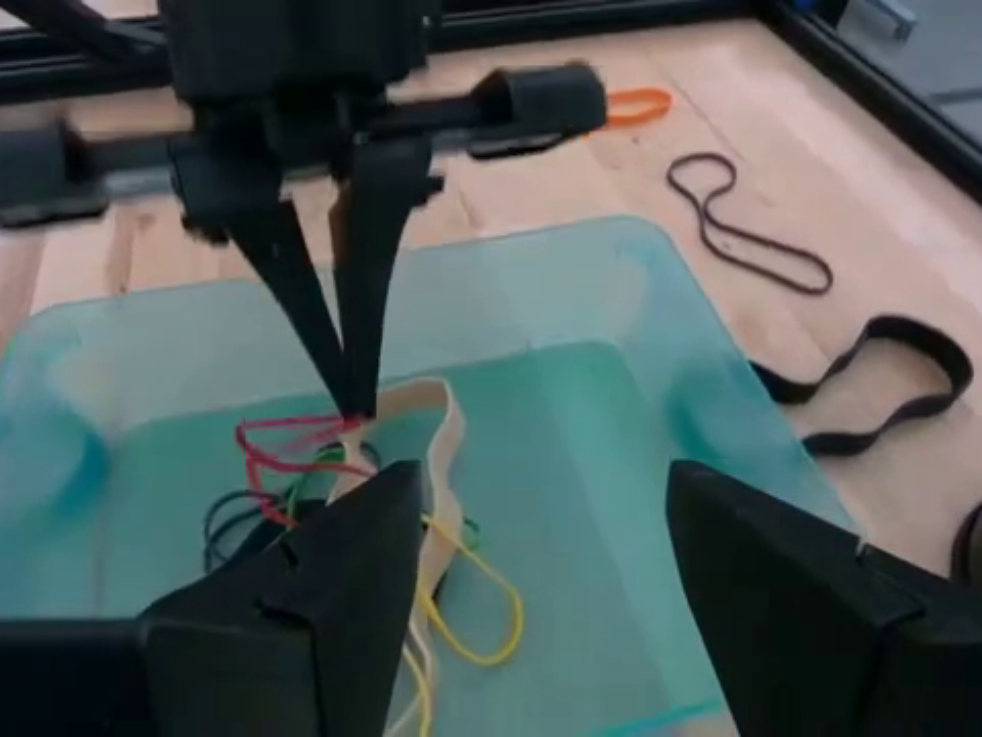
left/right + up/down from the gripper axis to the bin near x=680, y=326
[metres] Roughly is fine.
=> Right 0.07m and down 0.02m.
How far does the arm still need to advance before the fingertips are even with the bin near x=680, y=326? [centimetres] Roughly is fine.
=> 16cm.
